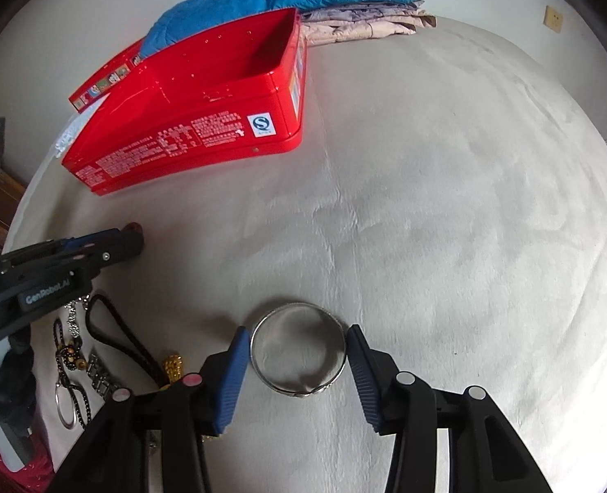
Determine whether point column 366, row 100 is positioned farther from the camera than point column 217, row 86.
yep
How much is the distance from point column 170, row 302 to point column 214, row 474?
115 millimetres
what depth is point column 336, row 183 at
161 millimetres
